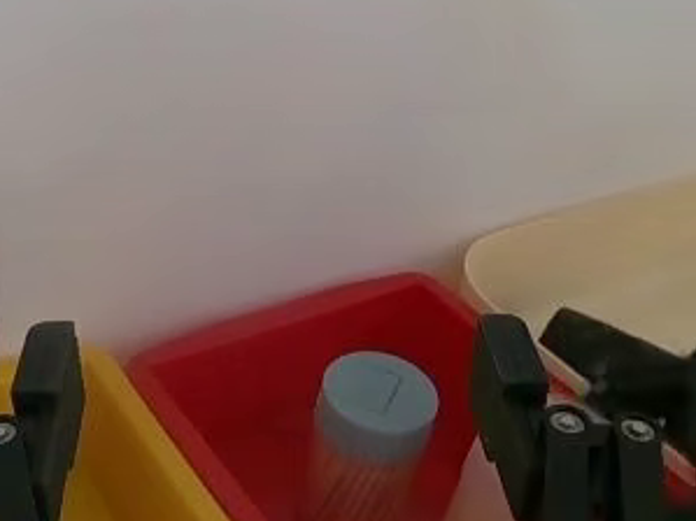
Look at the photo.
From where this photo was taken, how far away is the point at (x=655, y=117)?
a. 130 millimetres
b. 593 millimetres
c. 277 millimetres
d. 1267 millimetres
b
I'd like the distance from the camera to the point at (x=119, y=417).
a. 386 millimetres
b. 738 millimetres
a
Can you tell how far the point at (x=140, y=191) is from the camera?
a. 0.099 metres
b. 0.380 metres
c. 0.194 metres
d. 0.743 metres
b
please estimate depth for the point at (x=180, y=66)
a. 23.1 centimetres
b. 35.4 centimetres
b
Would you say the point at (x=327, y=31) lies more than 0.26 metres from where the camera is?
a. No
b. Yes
b
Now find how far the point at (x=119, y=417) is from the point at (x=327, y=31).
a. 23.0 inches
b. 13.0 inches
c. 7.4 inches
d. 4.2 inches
c
